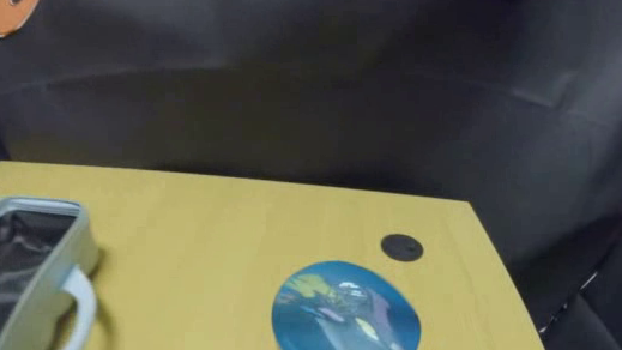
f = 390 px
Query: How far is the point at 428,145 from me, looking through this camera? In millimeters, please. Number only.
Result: 560
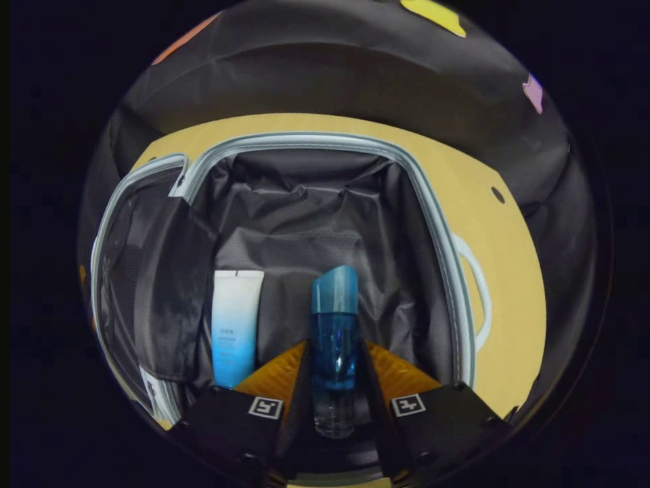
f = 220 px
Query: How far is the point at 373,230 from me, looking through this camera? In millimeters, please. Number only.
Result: 240
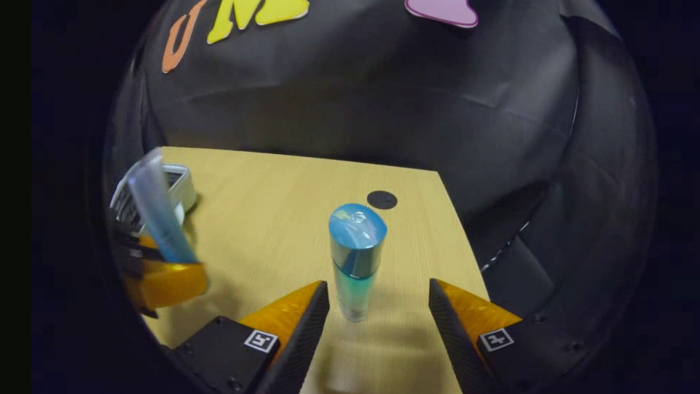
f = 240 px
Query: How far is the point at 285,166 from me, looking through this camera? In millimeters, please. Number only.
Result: 529
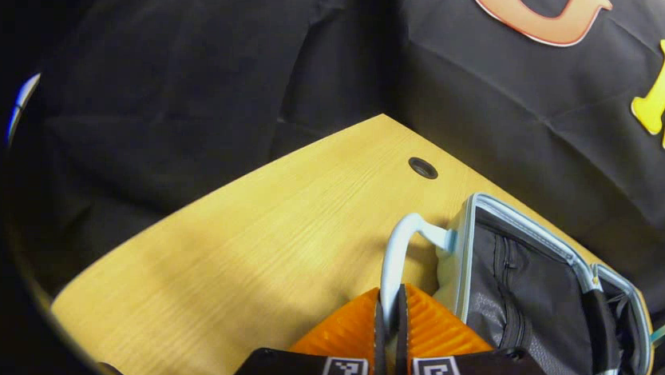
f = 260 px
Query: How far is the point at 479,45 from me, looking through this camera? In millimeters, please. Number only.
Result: 346
